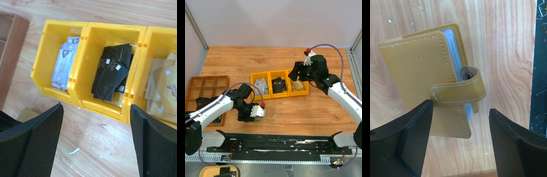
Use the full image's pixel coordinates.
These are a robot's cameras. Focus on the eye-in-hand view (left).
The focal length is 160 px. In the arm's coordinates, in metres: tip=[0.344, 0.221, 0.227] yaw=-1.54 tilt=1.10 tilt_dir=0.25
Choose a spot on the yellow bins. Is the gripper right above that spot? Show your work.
Yellow bins: at (114, 26)
Where the gripper would land: (139, 113)
Error right in the image ~ -0.022 m
Error up in the image ~ 0.157 m
Image right, in the arm's axes = (cos(yaw), sin(yaw)) = (cos(-1.54), sin(-1.54)) = (0.031, -1.000)
Image up, in the arm's axes = (-sin(yaw), cos(yaw)) = (1.000, 0.031)
Move = error right * image right + error up * image up = -0.022 * (0.031, -1.000) + 0.157 * (1.000, 0.031) = (0.156, 0.027) m
New position = tip + move = (0.344, 0.221) + (0.156, 0.027) = (0.500, 0.248) m
Distance to move = sqrt(0.156**2 + 0.027**2) = 0.158 m
Lined up (within 0.02 m)? 0.158 >= 0.02, so no
